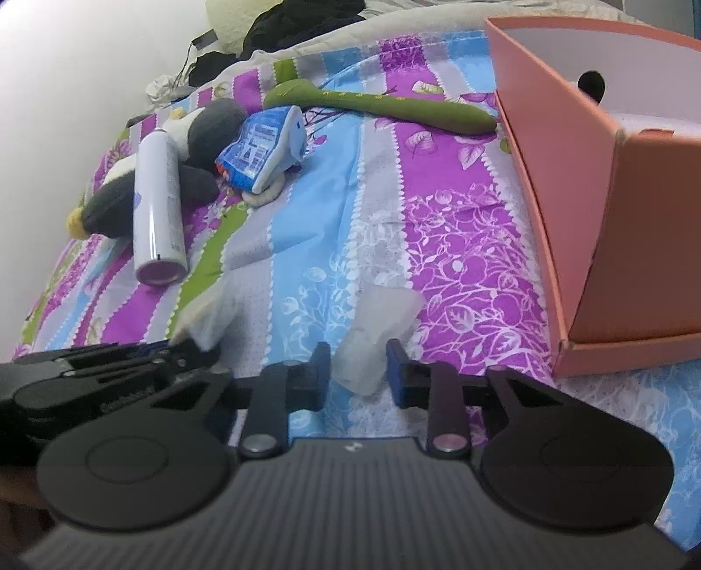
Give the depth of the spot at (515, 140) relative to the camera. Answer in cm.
22.1 centimeters

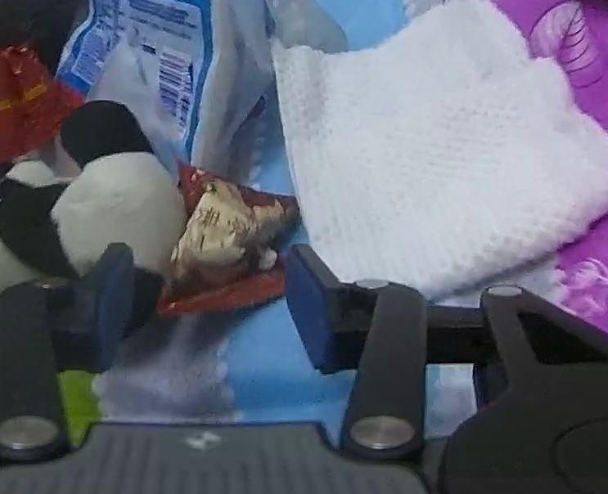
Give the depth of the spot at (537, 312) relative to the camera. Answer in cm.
9.7 centimeters

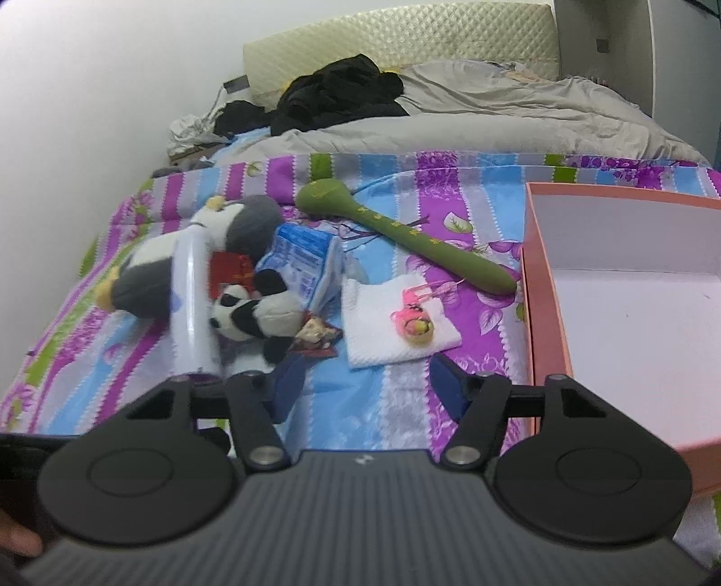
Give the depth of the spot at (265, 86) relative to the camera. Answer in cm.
170.8 centimeters

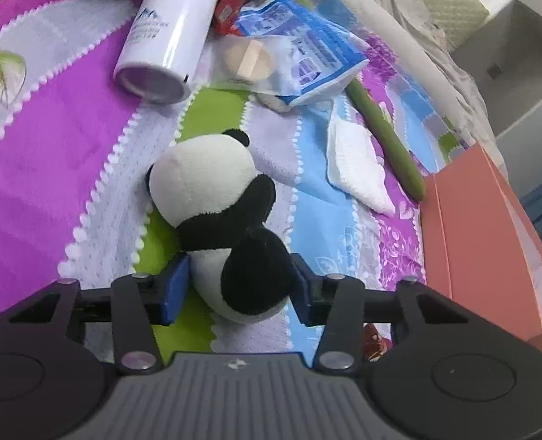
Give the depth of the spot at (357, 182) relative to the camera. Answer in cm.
32.9 centimeters

